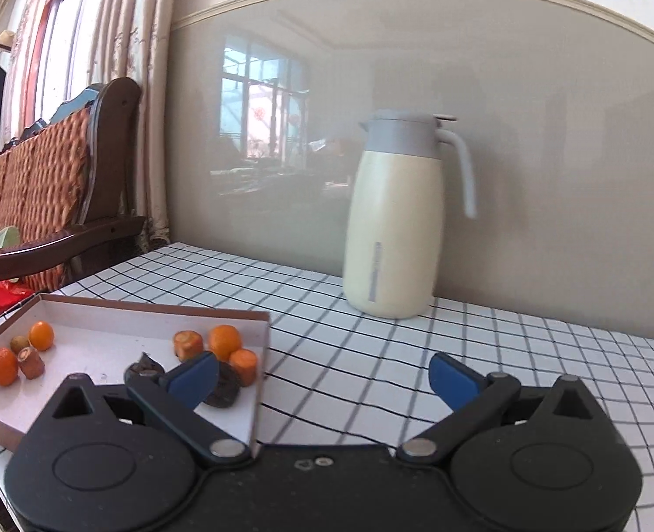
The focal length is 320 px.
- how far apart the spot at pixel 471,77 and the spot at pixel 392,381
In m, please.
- about 0.458 m
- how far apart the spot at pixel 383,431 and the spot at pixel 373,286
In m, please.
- about 0.206 m
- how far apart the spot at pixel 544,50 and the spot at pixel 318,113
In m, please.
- about 0.413 m
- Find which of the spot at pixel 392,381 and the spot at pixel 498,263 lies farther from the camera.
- the spot at pixel 498,263
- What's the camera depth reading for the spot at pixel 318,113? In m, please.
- about 0.531 m
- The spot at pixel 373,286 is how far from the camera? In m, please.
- about 0.420 m
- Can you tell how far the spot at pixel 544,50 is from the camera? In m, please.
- about 0.347 m
